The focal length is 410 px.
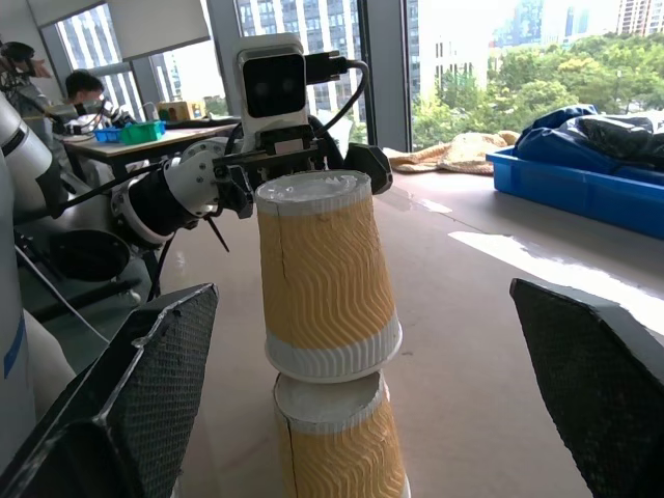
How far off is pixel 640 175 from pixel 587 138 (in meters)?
0.084

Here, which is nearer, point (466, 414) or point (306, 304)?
point (306, 304)

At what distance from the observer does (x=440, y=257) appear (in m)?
0.463

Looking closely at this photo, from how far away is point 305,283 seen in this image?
16.4 centimetres

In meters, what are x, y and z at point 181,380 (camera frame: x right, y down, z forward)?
(-0.027, 0.025, 0.078)

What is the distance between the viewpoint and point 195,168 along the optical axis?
363 millimetres

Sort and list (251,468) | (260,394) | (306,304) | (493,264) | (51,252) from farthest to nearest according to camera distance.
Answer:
1. (493,264)
2. (51,252)
3. (260,394)
4. (251,468)
5. (306,304)

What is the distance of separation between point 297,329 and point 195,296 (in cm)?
8.7

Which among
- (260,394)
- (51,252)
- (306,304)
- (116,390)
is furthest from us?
(51,252)

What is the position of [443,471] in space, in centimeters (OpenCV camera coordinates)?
(6.8, 12.8, 23.3)

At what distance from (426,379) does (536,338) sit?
8.94 inches

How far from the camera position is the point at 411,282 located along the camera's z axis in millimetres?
424

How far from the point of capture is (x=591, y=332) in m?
0.071

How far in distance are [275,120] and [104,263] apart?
0.225m

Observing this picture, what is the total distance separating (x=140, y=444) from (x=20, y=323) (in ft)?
0.940

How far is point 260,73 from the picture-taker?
0.261 meters

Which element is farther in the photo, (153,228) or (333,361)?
(153,228)

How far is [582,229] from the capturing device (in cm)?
48.5

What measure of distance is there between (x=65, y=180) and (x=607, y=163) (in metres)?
0.596

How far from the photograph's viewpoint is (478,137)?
81.3cm

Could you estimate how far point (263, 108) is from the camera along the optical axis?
27.4 cm

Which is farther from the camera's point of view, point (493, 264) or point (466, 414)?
point (493, 264)

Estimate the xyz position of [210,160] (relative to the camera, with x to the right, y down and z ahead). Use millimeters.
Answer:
(-102, -78, 362)
